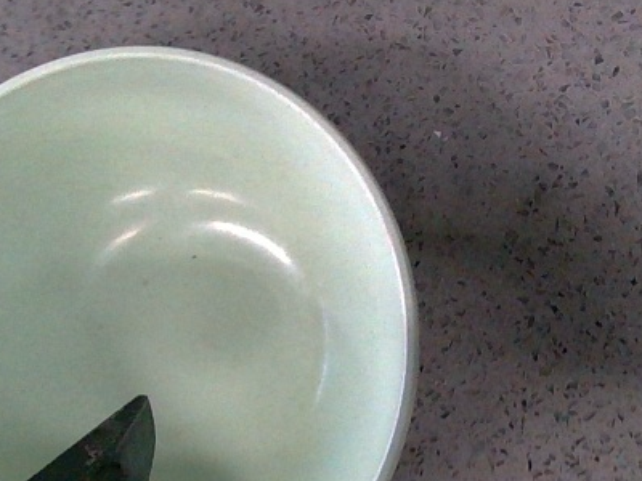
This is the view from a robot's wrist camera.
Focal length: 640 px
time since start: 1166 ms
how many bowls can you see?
just one
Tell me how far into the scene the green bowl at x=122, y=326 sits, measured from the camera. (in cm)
19.1
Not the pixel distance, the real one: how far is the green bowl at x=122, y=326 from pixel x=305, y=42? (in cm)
10.3
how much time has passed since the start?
1166 ms
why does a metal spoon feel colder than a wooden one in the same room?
metal conducts heat away from your hand faster than wood does.
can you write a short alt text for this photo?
an empty pale green bowl on a speckled countertop, seen from above.
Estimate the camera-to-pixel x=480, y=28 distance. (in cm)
19.3
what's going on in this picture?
a pale green, shiny bowl sits on a speckled grey surface, with a dark pointed gripper tip poking in at the bottom left.
